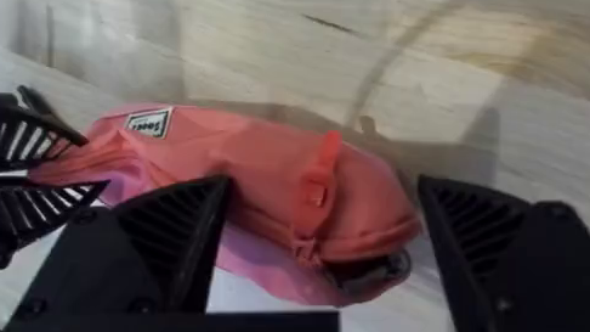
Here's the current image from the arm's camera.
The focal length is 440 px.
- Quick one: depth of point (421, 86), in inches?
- Roughly 9.2 in.
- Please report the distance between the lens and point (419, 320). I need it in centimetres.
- That's 27.1 cm.
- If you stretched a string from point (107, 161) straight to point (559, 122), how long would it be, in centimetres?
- Around 23.1 cm.
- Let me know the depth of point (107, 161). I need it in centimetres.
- That's 24.0 cm.
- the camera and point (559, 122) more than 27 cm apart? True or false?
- False
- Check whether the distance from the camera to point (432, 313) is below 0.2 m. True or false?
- False
